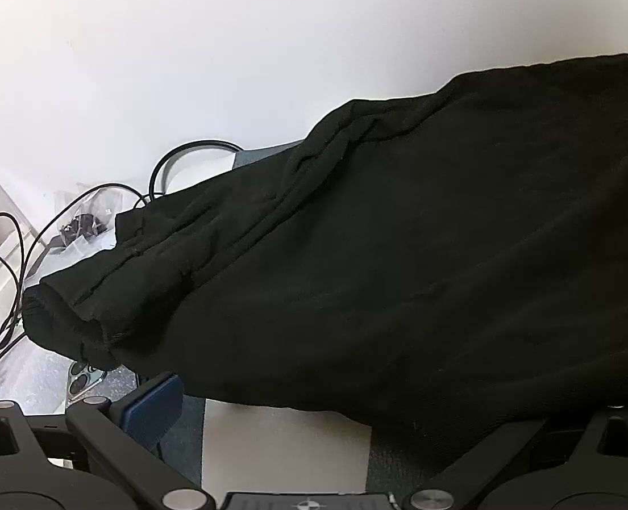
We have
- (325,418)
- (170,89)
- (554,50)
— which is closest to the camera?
(325,418)

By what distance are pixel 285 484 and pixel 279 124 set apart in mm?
365

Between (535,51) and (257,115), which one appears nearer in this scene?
(535,51)

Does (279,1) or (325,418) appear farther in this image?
(279,1)

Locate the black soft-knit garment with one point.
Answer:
(448, 253)

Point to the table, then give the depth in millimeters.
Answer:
[282, 446], 169 millimeters

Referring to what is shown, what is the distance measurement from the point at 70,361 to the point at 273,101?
325 mm

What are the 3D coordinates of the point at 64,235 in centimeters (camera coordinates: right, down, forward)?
(-36.4, -3.3, 54.3)

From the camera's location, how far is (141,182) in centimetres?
52.0

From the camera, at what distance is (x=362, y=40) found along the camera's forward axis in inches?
14.10

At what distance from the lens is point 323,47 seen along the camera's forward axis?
0.37 metres

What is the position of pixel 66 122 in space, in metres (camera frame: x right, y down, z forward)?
(-0.326, -0.182, 0.474)

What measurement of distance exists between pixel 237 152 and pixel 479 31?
28.8cm

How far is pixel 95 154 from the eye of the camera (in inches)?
19.81

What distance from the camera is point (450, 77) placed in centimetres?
36.4

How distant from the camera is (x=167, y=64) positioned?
0.40 meters

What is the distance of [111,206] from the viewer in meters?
0.55

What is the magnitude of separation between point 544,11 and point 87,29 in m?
0.47

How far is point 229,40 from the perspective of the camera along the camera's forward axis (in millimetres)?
378
